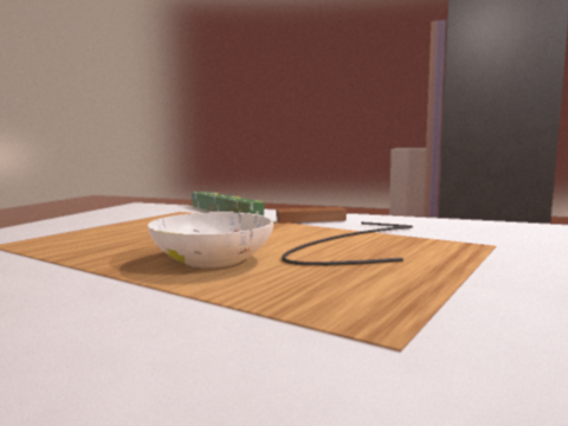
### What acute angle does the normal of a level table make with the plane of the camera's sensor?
about 9 degrees

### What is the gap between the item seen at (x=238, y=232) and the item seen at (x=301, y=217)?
about 14 centimetres

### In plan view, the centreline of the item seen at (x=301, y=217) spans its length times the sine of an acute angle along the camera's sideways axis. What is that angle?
about 80 degrees

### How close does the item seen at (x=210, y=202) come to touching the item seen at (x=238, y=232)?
about 15 centimetres

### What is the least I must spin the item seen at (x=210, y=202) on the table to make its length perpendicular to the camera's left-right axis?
about 38 degrees

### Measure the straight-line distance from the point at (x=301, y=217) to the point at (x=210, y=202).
about 17 centimetres

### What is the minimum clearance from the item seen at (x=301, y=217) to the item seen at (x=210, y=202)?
about 2 centimetres

